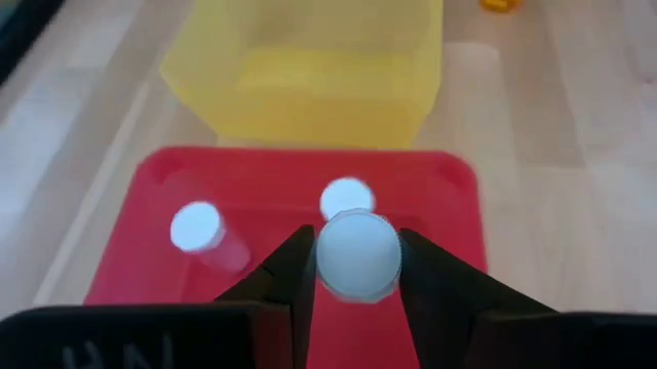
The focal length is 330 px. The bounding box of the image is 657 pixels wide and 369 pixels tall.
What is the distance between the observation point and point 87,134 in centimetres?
29.0

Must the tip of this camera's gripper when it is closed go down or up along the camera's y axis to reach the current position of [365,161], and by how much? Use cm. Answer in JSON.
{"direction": "up", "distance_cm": 3.3}

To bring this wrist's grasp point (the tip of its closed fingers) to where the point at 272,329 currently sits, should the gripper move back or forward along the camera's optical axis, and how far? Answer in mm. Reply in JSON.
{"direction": "back", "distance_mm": 55}

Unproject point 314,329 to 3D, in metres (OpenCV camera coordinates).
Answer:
(-0.010, 0.086, 0.201)

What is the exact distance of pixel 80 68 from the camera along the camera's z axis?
33.1 cm

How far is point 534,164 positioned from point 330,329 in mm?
185

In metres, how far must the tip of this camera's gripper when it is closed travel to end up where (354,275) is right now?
0.018

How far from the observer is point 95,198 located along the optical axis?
258 mm

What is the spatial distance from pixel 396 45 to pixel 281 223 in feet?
0.618

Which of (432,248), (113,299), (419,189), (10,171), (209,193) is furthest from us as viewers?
(10,171)

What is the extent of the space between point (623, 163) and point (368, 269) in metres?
0.248

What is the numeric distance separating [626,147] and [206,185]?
0.984ft

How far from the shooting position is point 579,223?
0.218 m

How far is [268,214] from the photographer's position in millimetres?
238

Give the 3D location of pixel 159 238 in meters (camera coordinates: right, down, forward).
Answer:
(-0.104, 0.031, 0.201)

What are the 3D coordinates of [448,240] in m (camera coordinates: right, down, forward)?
(0.071, 0.032, 0.202)

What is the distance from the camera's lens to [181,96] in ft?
0.747

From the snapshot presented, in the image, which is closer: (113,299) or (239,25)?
(113,299)

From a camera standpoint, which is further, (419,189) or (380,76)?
(380,76)

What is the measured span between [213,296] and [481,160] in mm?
212

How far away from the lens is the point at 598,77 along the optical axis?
273 mm

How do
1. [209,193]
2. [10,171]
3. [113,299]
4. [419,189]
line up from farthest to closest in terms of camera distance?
[10,171]
[209,193]
[419,189]
[113,299]

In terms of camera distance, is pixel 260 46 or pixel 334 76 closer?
pixel 334 76

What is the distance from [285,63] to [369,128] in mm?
128

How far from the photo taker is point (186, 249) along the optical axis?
165mm

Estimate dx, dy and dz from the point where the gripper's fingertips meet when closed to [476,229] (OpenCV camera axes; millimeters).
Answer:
(58, 0, 47)

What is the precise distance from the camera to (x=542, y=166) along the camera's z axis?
0.240 meters
